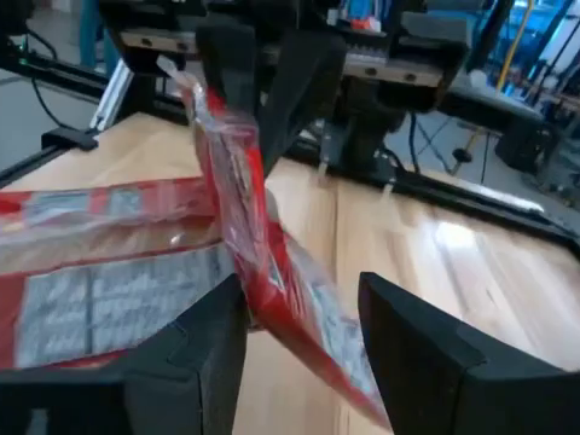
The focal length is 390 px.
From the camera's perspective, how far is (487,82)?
986 mm

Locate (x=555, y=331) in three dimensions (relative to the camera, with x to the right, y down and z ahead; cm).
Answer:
(28.2, 12.2, 42.7)

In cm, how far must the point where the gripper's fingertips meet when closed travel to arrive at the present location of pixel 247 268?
2.4

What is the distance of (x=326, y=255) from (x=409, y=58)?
0.25m

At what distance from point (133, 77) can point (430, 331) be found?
608mm

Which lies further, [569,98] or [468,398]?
[569,98]

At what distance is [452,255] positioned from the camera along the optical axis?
0.50 m

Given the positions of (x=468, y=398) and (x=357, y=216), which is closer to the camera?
(x=468, y=398)

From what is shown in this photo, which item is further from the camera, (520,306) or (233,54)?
(520,306)

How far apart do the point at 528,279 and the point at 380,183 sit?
0.768 ft

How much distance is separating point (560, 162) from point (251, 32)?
4.70 m

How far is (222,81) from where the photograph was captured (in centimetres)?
17.7

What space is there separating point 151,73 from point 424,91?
0.16 meters

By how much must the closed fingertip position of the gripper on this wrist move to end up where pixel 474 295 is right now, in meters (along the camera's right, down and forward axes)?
(0.198, 0.067, 0.330)

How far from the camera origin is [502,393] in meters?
0.05

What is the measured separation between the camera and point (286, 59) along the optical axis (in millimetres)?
179

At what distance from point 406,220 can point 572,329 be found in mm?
219

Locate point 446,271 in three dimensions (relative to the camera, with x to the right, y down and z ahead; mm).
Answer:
(183, 63, 466)

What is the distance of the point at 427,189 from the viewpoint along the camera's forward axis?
0.64 metres

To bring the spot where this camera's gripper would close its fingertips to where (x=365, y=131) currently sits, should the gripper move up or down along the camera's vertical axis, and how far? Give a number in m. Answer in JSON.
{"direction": "up", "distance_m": 0.150}

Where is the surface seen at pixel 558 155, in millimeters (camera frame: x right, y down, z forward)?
(2694, -626, 4030)

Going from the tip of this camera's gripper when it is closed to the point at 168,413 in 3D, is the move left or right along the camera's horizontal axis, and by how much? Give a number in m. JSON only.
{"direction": "left", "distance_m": 0.019}

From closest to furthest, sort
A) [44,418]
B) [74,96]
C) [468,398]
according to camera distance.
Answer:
[44,418], [468,398], [74,96]

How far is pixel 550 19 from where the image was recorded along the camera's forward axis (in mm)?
4283

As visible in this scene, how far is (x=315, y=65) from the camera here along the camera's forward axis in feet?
0.59

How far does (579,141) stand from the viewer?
395.4 centimetres

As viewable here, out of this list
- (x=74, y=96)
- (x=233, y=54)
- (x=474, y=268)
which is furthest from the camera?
(x=74, y=96)
